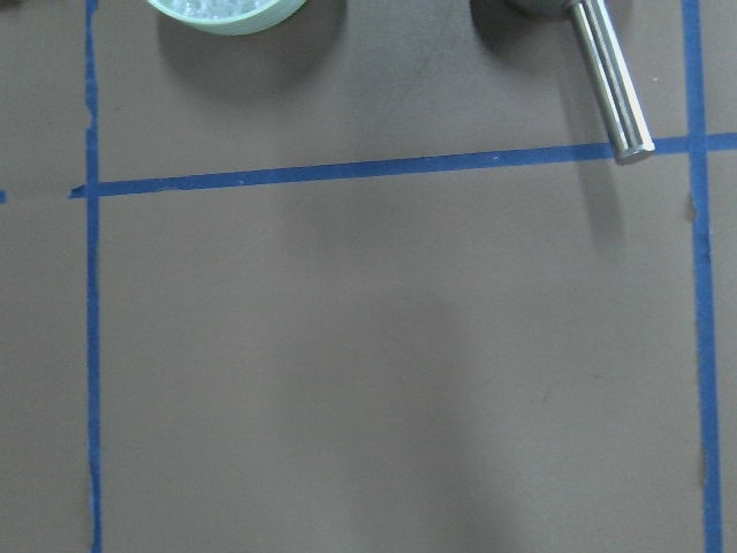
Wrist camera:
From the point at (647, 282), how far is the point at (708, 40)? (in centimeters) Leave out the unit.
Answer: 15.0
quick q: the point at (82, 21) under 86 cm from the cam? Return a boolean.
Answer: true
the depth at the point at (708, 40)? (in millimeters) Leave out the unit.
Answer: 320
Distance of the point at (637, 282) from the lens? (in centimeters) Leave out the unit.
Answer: 32.5
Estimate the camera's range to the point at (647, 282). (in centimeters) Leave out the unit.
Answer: 32.4
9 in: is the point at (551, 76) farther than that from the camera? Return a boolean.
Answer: true
